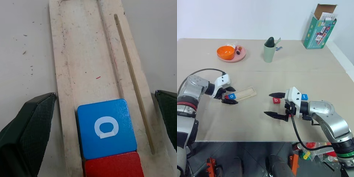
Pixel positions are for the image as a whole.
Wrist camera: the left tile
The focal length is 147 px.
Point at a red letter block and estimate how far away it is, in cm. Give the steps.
Location: (114, 166)
Opposite edges: (84, 164), (140, 164)
Size in the image = 140 - 84 = 56 px
Physical size ≈ 3.1 cm
Distance = focal length · physical size / size in the image = 147 · 3.1 / 56 = 8.1 cm
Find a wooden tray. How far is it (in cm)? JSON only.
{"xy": [85, 55], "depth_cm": 11.0}
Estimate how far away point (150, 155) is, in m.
0.089
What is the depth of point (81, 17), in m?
0.122
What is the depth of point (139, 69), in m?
0.103
